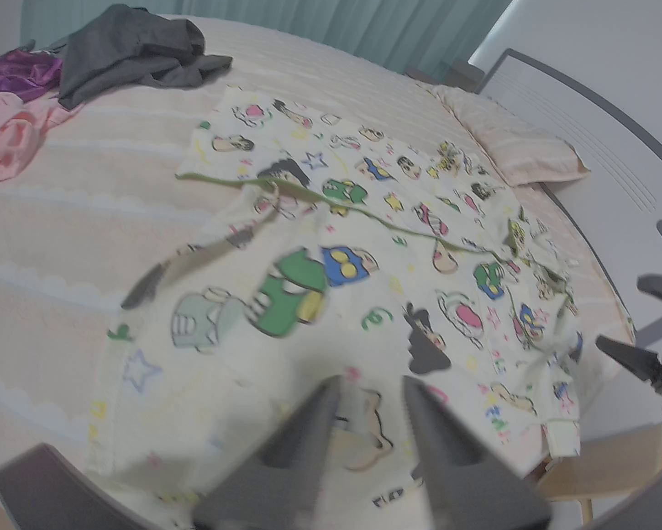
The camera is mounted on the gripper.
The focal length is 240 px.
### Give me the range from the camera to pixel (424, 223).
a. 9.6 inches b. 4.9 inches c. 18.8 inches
a

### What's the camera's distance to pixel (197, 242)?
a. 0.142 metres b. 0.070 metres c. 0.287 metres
a

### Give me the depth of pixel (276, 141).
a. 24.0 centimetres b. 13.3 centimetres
a

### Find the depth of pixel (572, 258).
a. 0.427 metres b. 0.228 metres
a

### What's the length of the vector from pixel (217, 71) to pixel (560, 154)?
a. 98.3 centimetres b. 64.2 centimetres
a

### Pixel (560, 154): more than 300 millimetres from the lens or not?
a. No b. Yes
b

